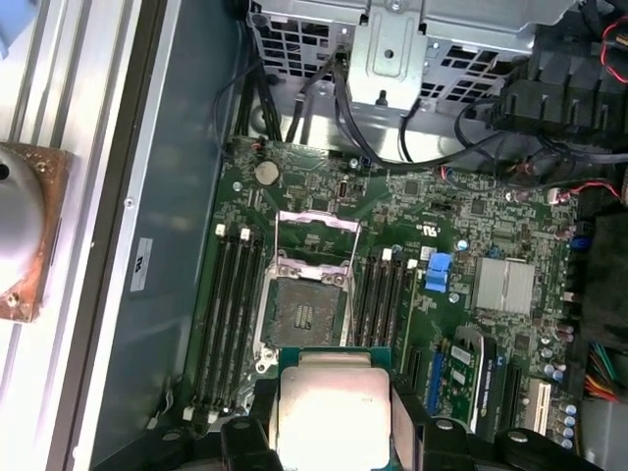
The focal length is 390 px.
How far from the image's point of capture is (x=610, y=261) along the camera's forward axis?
276 mm

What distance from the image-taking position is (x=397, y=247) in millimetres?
324

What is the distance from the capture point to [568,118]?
258mm

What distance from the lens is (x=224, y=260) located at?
0.324 m

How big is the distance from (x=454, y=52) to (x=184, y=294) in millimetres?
264

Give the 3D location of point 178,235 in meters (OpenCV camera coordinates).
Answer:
(-0.091, -0.003, 0.266)

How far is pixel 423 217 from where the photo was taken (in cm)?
32.8

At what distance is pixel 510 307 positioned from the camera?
0.313 m

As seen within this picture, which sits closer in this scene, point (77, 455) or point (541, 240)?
point (77, 455)

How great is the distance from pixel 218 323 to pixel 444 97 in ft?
0.892

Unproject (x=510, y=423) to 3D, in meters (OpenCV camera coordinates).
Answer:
(0.159, 0.147, 0.308)

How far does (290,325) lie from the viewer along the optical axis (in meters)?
0.320

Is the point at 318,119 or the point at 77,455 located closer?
the point at 77,455

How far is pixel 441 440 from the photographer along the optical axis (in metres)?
0.101

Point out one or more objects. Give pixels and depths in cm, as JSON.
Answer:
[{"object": "cpu cover", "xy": [316, 240], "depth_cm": 32.8}, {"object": "green motherboard", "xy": [461, 210], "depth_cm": 32.9}]

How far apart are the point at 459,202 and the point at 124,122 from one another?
26.0cm

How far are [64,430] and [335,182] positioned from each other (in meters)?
0.246

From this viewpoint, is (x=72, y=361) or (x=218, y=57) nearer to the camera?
(x=72, y=361)
